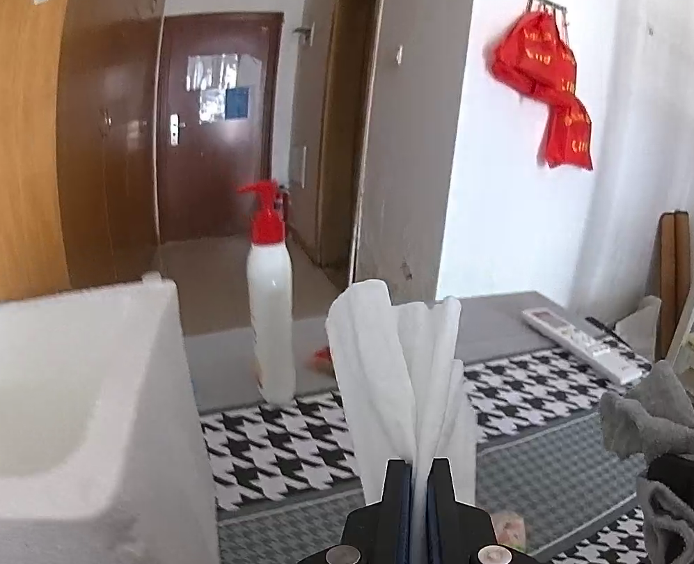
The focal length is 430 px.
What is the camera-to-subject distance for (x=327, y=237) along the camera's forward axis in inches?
115.61

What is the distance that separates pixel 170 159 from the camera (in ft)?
11.18

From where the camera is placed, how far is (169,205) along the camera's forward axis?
11.578ft

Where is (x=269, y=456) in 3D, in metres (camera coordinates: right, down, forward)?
(-0.067, 0.138, 0.324)

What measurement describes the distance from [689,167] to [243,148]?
3.34 m

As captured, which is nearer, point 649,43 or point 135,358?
point 135,358

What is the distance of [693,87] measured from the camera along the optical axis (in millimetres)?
1569

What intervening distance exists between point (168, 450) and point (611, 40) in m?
1.99

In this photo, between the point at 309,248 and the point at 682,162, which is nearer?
the point at 682,162

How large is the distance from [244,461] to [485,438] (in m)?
0.21

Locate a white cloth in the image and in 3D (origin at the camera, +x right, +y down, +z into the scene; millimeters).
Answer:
[406,365], at (19, 27, 137)

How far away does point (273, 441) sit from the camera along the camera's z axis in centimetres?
34.1

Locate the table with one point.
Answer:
(521, 302)

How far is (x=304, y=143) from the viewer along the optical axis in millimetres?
3219

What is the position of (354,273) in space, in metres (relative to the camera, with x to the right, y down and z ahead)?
(0.041, -0.047, 2.341)

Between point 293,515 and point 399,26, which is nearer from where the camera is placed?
point 293,515

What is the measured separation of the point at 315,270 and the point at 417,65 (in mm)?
1689

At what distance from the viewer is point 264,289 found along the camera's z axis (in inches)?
13.71

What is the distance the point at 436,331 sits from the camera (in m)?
0.15
